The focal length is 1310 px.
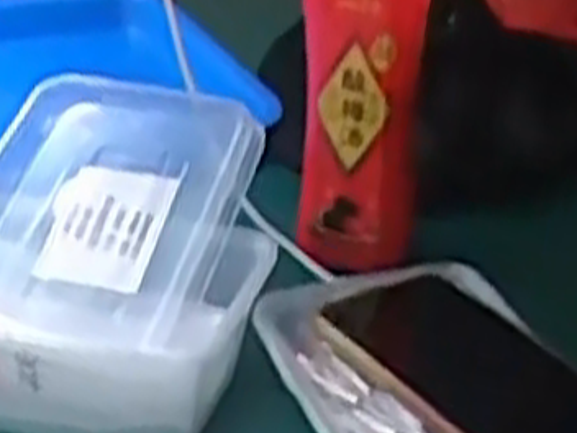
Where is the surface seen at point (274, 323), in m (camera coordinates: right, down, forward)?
(-0.007, 0.051, 0.624)

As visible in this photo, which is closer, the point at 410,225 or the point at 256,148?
the point at 256,148

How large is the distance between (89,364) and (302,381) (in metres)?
0.10

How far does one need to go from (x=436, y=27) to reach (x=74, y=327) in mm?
468

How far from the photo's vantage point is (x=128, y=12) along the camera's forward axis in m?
1.03

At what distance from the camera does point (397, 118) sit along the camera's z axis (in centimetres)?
70.0

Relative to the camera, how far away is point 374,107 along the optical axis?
2.257 ft

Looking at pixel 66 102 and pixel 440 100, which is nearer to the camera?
pixel 66 102

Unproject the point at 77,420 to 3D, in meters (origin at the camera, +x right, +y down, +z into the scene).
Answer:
(-0.092, 0.089, 0.576)

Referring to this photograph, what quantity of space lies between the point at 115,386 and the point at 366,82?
0.22m

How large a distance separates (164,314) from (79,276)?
0.04 meters

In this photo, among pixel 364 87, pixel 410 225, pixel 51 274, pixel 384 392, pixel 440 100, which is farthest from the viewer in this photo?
pixel 440 100

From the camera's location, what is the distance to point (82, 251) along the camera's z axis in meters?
0.62

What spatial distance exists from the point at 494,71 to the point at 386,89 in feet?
1.02

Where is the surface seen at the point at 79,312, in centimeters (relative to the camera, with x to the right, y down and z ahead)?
(-9.5, 4.4, 60.4)

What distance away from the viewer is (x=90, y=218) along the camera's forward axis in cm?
63.1

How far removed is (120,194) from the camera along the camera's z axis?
2.086 ft

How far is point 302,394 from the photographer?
1.880 ft

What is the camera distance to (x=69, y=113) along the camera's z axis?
68.6 centimetres

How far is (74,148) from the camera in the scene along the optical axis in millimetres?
670

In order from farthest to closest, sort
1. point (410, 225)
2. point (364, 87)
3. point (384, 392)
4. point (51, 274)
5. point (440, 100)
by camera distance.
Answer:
point (440, 100) > point (410, 225) > point (364, 87) > point (51, 274) > point (384, 392)

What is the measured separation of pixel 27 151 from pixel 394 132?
19.1 centimetres

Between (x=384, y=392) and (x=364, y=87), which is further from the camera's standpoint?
(x=364, y=87)
